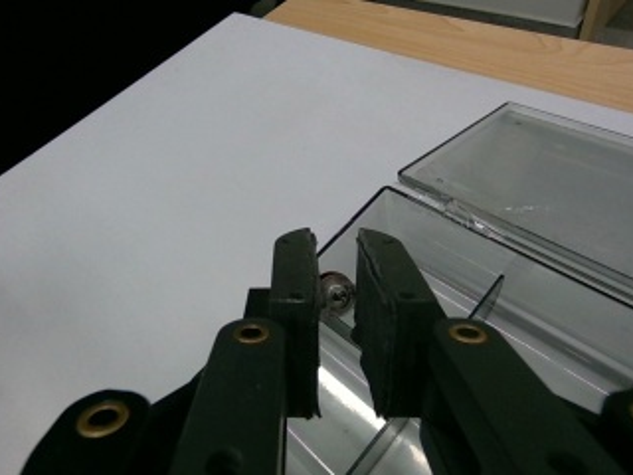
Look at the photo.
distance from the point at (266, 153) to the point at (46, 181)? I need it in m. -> Just about 0.188 meters.
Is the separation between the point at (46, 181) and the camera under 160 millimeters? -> no
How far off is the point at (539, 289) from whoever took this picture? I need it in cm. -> 17.8 centimeters, roughly.
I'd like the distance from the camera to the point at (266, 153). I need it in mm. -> 305 millimeters or so.
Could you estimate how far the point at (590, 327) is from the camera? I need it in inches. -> Its depth is about 6.8 inches.
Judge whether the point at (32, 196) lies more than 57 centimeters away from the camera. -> no
